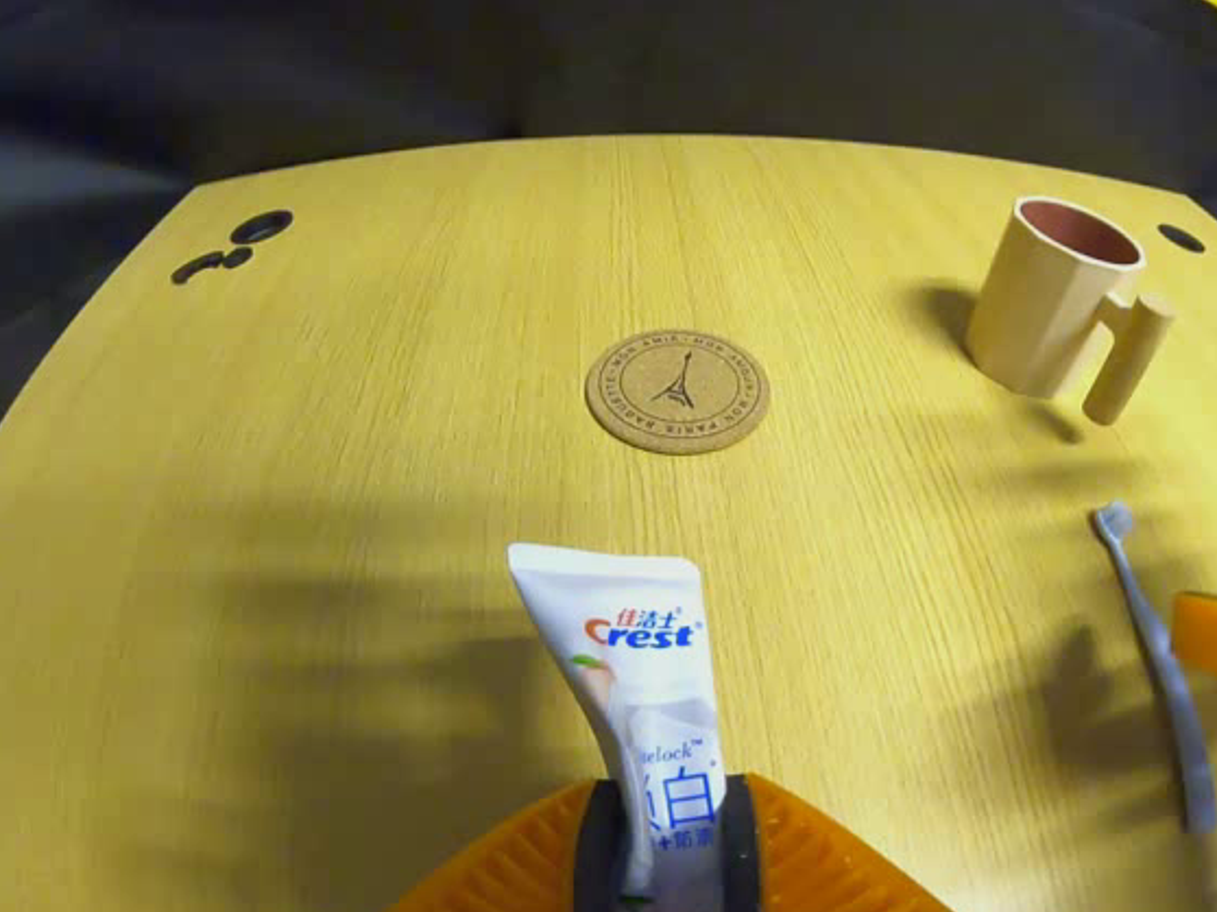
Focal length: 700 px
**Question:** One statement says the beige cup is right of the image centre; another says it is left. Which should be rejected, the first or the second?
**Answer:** the second

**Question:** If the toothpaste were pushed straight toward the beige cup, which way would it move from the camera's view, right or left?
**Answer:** right

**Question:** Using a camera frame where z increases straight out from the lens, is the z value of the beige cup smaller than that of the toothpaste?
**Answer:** no

